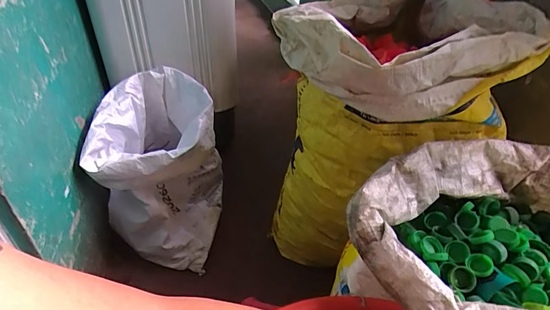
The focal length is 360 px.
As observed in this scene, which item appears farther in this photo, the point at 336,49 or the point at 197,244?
the point at 197,244

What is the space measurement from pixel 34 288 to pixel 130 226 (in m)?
0.687

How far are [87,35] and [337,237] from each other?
0.692 meters

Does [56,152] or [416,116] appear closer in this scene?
[416,116]

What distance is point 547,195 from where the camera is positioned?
1.703 feet

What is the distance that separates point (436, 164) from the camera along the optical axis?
0.507 meters

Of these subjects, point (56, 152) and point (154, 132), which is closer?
point (56, 152)

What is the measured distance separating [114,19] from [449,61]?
0.666 m

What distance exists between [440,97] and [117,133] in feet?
2.134

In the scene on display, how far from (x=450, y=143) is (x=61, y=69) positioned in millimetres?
687

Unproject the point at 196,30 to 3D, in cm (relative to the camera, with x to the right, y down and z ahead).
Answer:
(-16.9, -26.8, 77.5)

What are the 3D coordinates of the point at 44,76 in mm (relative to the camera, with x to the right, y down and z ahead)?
(-392, -133, 612)

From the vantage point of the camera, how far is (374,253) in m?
0.396

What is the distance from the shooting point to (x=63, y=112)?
26.87 inches

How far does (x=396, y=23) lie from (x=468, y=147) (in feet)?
1.024

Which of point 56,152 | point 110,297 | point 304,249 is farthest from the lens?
point 304,249

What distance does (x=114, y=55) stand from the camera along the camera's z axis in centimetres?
83.7

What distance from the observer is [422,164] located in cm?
49.4

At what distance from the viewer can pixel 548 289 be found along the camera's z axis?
1.490 feet

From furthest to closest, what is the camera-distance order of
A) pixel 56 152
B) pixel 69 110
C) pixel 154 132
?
1. pixel 154 132
2. pixel 69 110
3. pixel 56 152

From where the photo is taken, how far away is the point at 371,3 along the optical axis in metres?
0.639

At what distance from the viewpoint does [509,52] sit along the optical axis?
1.396 feet

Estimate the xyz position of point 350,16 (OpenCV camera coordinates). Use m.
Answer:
(0.140, -0.256, 0.664)
